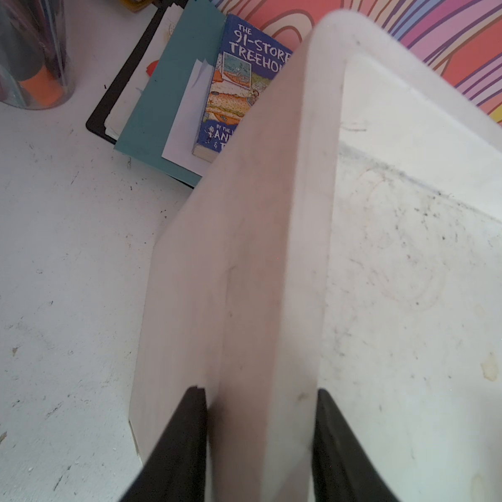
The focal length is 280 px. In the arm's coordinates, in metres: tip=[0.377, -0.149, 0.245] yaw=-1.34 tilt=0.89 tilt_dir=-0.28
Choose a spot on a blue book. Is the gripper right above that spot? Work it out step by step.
Blue book: pixel (252, 56)
Where the gripper would land: (148, 356)
Offset right in the picture ≈ 0.083 m
Offset up in the picture ≈ 0.348 m
Picture right, in the arm's axes = (cos(yaw), sin(yaw)) = (cos(-1.34), sin(-1.34)) = (0.229, -0.973)
Picture up, in the arm's axes = (-sin(yaw), cos(yaw)) = (0.973, 0.229)
Move = offset right * picture right + offset up * picture up = 0.083 * (0.229, -0.973) + 0.348 * (0.973, 0.229) = (0.358, -0.001) m
Target = tip + move = (0.377, -0.149) + (0.358, -0.001) = (0.735, -0.150) m
Distance to move = sqrt(0.358^2 + (-0.001)^2) = 0.358 m
Lined up (within 0.02 m)? 0.358 >= 0.02, so no
